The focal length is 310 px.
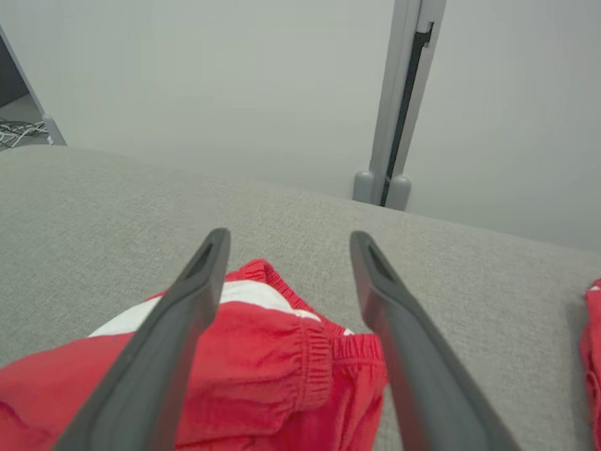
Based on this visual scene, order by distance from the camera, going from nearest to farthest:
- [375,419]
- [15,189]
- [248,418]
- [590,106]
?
[248,418] < [375,419] < [15,189] < [590,106]

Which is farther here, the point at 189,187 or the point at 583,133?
the point at 583,133

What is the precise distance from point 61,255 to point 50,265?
13mm

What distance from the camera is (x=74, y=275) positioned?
10.02 inches

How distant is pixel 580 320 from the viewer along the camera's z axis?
22.8cm

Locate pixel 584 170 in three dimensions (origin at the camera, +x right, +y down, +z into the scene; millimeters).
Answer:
(439, -86, 464)

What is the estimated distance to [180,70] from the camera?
610 mm

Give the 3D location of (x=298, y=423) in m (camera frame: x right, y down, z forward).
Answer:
(-0.001, 0.092, 0.141)

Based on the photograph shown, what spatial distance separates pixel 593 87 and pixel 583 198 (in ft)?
0.59

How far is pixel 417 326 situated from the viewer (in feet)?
0.24

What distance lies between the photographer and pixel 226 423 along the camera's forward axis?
11.3 centimetres

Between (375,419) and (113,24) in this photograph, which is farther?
(113,24)

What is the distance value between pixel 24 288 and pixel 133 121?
2.076 feet

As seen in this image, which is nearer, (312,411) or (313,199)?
(312,411)

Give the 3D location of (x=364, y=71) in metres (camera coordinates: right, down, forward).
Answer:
(0.102, -0.249, 0.489)

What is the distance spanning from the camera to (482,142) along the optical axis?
0.50 meters

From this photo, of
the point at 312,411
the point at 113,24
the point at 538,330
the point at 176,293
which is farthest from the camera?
the point at 113,24

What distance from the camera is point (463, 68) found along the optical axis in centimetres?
44.0

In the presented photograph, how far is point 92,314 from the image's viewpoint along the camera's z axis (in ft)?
0.74

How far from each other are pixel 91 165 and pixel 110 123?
464 mm

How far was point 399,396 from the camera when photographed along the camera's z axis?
0.223ft

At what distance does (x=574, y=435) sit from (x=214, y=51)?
0.67m

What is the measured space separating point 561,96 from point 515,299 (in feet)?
1.16
